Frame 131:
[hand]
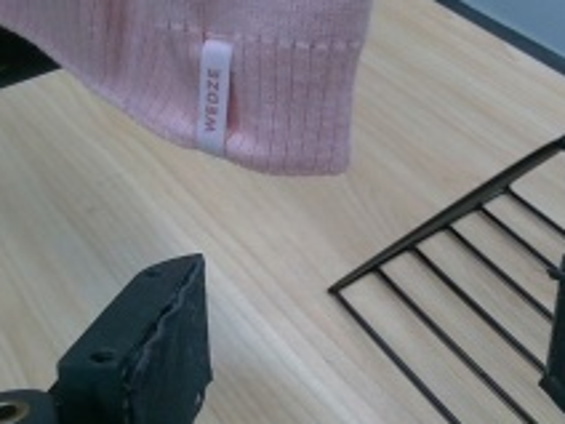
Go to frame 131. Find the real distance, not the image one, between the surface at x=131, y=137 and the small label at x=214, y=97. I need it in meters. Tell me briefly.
About 0.282 m, straight-line.
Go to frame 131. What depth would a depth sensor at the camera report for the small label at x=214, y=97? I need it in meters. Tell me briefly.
About 0.181 m.
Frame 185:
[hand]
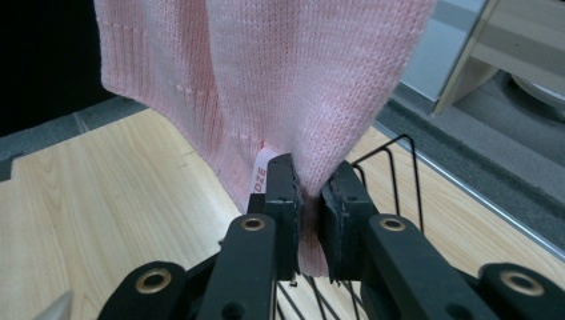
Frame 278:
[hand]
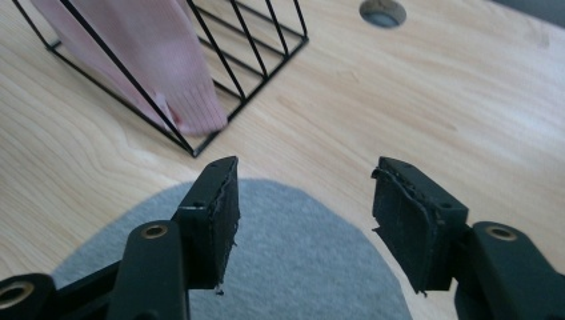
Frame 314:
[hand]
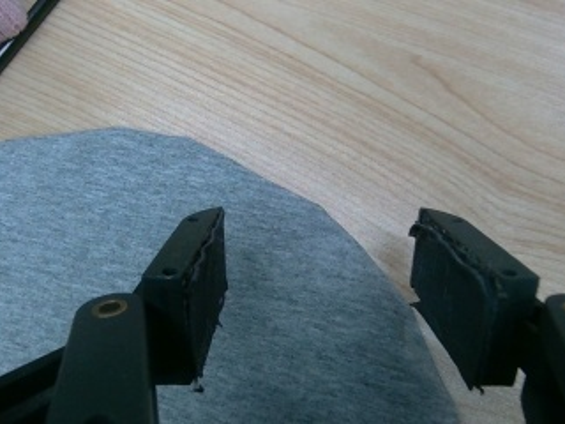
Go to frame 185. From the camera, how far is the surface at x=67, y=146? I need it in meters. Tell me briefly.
I'd estimate 0.471 m.
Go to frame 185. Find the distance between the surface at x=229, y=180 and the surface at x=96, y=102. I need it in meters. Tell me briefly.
The distance is about 1.541 m.
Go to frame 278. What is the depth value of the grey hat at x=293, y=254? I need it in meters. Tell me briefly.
It's 0.191 m away.
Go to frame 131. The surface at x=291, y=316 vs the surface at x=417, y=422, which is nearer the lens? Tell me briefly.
That would be the surface at x=417, y=422.
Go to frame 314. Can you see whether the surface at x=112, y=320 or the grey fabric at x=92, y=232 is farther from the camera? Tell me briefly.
The grey fabric at x=92, y=232 is deeper.
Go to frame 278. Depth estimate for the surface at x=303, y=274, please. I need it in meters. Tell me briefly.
I'd say 0.185 m.
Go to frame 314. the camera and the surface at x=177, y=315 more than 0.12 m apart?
No.
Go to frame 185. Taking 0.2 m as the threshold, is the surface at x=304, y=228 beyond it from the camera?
No.
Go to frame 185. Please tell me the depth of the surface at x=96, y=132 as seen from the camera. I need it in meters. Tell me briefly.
0.492 m.
